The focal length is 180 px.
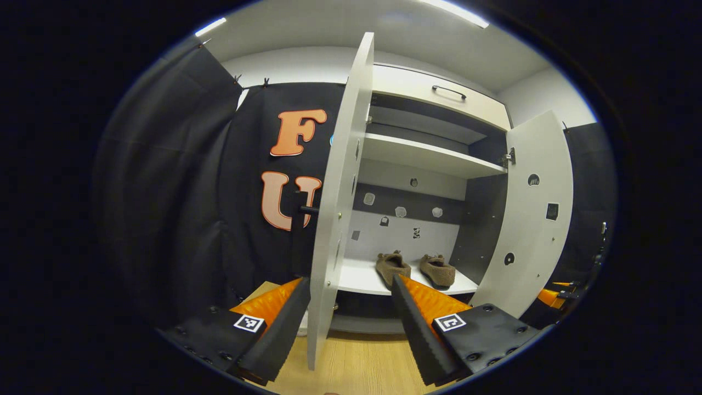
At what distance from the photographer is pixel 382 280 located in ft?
1.880

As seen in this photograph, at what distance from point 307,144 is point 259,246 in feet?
2.157

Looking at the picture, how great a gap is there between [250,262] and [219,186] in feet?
1.687

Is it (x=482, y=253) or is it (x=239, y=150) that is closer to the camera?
(x=482, y=253)

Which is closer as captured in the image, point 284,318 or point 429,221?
point 284,318

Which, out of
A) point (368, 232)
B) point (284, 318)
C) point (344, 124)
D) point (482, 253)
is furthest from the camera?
point (368, 232)

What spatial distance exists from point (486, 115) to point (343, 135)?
677 mm

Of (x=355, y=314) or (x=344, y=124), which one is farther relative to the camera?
(x=355, y=314)

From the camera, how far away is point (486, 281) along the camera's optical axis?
41.1 centimetres

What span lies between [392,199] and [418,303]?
0.674m

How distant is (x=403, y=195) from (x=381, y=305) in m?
0.575

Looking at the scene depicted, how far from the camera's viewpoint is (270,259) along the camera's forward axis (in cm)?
83.1

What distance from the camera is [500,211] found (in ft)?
1.525

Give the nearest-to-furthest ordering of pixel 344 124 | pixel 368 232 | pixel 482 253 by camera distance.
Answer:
pixel 344 124, pixel 482 253, pixel 368 232

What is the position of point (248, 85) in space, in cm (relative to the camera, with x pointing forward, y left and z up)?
(80.9, 70.9, 90.3)

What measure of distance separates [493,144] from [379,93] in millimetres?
532

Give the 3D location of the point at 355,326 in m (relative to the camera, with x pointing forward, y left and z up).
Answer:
(0.496, -0.019, -0.541)

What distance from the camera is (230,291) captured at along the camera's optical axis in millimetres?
779

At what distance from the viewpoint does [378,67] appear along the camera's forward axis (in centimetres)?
47.0

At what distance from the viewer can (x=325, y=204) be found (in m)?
0.170

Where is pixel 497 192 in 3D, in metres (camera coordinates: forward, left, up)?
(0.501, -0.564, 0.032)

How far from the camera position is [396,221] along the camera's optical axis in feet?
2.447

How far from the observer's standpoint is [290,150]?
0.812m
